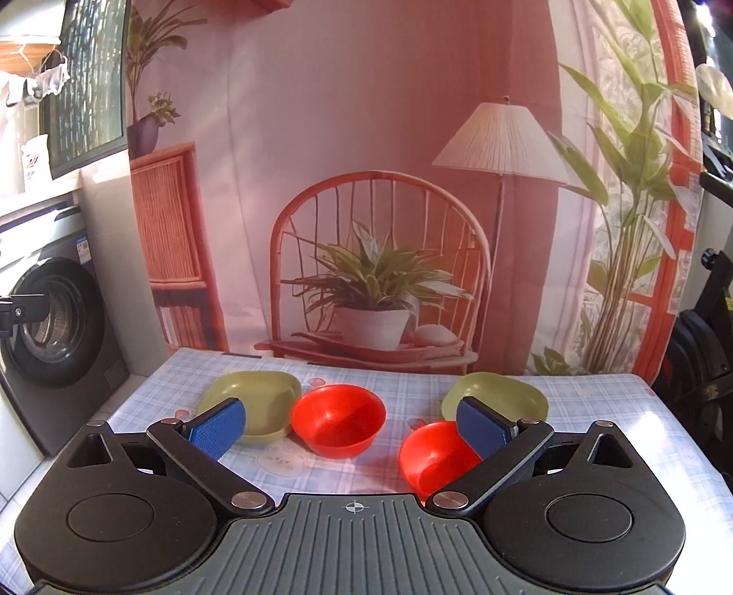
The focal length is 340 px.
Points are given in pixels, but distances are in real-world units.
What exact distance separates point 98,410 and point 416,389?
1482 mm

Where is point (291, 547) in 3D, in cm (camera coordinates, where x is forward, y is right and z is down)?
(4.5, -0.9, 3.6)

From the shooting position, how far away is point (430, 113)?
1.616 feet

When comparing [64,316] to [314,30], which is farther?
[64,316]

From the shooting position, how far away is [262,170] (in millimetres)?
587

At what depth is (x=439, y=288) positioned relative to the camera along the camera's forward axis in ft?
2.107

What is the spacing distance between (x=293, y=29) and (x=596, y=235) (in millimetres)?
695

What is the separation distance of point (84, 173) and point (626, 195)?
6.045ft

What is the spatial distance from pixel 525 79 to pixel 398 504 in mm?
650

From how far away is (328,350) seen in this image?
2.448 ft

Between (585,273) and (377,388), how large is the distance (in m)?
0.479

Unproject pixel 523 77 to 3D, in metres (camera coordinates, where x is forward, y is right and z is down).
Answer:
(0.423, 0.301, -0.418)

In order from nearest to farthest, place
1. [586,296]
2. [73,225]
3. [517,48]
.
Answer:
[517,48] < [586,296] < [73,225]

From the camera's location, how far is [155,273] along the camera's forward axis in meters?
0.732

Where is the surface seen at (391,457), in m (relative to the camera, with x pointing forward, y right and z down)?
(0.427, 0.055, 0.184)

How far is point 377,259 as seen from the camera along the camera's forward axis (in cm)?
63.3

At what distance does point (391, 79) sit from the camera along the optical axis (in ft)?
1.556

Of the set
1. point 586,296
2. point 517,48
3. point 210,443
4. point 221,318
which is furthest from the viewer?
point 221,318

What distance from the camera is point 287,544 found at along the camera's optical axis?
4.6 cm

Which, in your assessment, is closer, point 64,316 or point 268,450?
point 268,450

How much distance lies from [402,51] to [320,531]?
2.092 feet

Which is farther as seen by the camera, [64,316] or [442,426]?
[64,316]

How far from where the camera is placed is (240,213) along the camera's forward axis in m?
0.635
